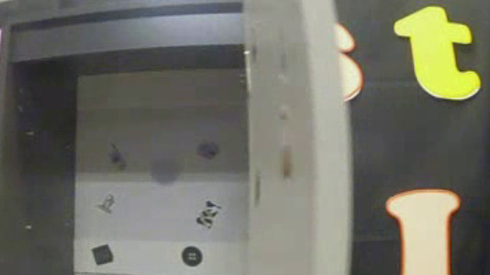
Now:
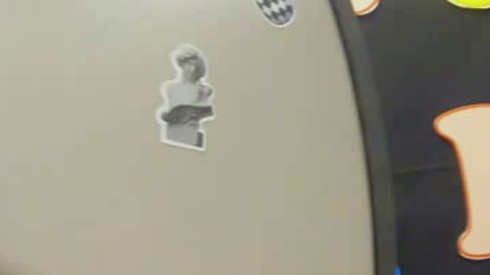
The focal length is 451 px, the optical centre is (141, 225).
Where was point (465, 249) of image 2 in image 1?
out of view
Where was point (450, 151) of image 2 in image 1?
[396, 228]
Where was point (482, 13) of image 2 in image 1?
[456, 103]
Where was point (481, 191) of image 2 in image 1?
[417, 264]
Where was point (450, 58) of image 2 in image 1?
[417, 145]
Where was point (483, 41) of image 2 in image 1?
[451, 131]
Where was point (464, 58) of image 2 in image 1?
[429, 145]
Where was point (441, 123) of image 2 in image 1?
[392, 203]
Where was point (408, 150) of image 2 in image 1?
[365, 222]
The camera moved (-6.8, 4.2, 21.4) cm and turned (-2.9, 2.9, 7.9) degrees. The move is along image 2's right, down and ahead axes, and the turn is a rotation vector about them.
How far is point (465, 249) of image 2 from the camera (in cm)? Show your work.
In image 1: out of view, so can't triangulate
Estimated depth ≈ 69.0 cm
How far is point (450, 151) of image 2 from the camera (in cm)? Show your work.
In image 1: (396, 228)
Lens distortion: too large to triangulate
Estimated depth ≈ 68.9 cm
